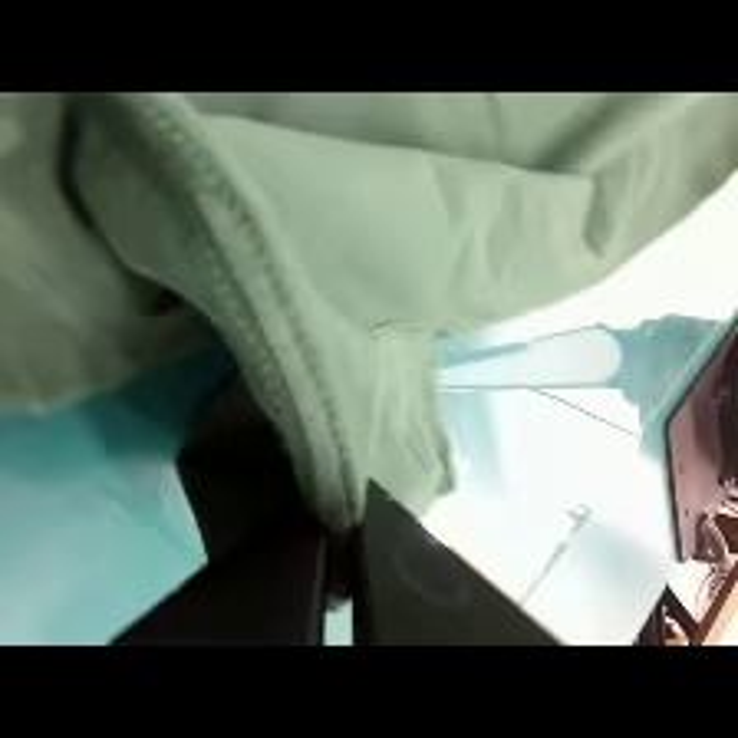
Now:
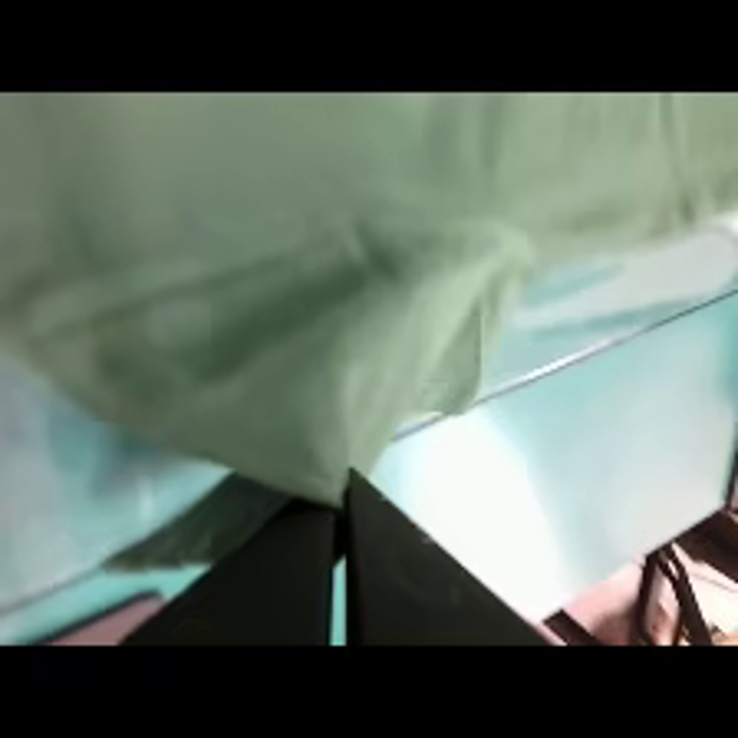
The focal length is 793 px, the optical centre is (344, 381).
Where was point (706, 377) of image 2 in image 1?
[647, 509]
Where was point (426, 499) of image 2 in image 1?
out of view
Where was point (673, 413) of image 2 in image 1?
[632, 551]
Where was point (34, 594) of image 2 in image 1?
out of view
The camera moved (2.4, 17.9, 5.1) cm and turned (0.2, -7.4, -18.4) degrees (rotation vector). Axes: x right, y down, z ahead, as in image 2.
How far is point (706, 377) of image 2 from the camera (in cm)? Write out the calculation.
Match in image 1: (647, 509)
Lens distortion: small
Corrected for the turn = (647, 509) rotated by (-0.2, 7.4, 18.4) degrees = (708, 630)
Parallax in y = 630 - 377 = 253 px
Pixels from centre = 630 - 381 = 249 px
Depth = (focal length × move down - pixels from centre × move ahead) / parallax = (793 × 17.9 - 249 × 5.1) / 253 = (14194.7 - 1269.9) / 253 = 12924.8 / 253 = 51.1 cm
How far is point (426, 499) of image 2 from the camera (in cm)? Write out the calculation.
Match in image 1: out of view, so can't triangulate
Depth ≈ 40.3 cm
